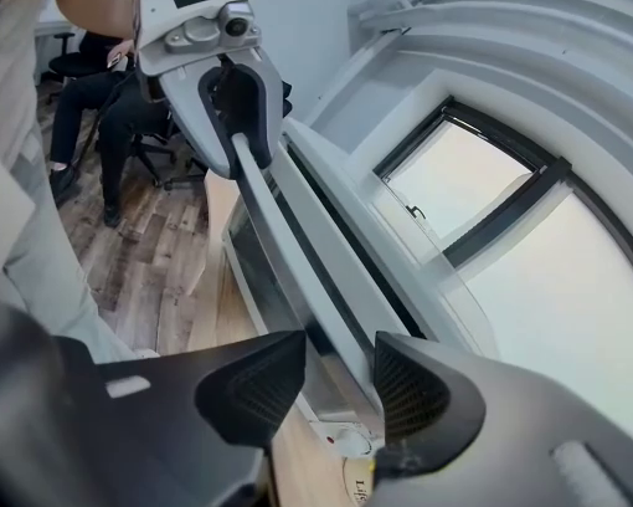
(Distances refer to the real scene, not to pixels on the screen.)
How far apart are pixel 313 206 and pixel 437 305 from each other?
11.8 cm

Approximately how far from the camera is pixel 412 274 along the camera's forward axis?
0.132m

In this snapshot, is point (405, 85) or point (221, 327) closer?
point (221, 327)

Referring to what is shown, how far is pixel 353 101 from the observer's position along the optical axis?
135.0 cm

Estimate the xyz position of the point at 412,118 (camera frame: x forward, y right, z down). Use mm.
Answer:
(1034, 668, -965)

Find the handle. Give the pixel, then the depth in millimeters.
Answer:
[289, 247], 115 millimeters

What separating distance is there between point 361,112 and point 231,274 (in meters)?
1.537

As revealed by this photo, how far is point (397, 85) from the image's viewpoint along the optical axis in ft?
3.229

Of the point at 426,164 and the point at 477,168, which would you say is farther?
the point at 426,164

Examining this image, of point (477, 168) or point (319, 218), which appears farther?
point (477, 168)

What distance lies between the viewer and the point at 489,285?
70.5cm

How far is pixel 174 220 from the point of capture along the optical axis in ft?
3.518

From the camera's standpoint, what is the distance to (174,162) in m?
1.284

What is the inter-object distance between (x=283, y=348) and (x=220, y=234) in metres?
0.361

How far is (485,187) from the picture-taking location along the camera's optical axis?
759 millimetres

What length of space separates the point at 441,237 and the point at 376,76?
151.7cm

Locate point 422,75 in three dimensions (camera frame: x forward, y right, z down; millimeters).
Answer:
(823, 686, -1210)

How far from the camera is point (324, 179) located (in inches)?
6.97
